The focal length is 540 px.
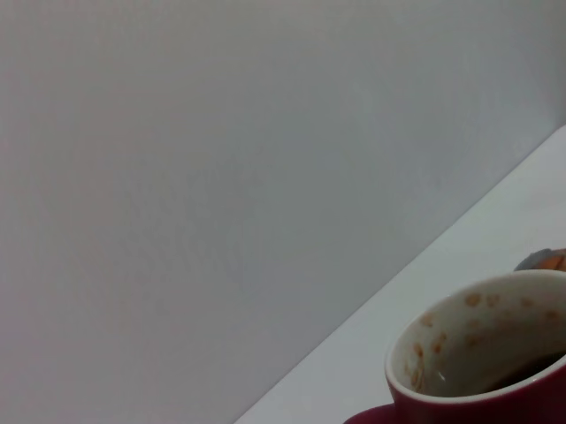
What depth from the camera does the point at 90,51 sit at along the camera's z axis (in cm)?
39.2

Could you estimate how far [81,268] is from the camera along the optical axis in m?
0.403

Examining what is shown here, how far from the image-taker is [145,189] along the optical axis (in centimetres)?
42.1

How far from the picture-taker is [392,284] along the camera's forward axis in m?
0.548

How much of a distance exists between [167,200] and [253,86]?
12.2 cm

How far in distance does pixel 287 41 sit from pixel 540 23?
0.373 metres

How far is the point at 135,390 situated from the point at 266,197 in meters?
0.192

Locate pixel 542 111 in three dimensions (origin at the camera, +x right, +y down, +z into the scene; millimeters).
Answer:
(328, -127, 673)

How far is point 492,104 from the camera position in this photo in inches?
24.61

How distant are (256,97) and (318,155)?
0.082 meters

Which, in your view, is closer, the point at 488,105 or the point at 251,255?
the point at 251,255

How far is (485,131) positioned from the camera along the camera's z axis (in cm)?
62.2

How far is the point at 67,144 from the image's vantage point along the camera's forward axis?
39.0 centimetres

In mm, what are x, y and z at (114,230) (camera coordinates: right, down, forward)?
(-124, 12, 412)

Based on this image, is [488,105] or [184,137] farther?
[488,105]

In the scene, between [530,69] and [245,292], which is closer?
[245,292]

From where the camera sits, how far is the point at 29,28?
37.3 centimetres

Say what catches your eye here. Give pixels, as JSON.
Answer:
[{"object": "red cup", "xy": [482, 354]}]
